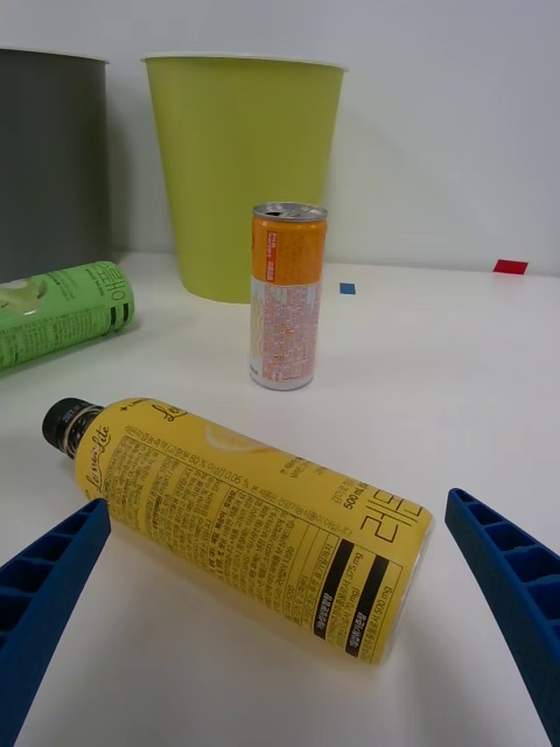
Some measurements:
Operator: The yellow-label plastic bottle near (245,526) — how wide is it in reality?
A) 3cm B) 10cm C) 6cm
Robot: C)
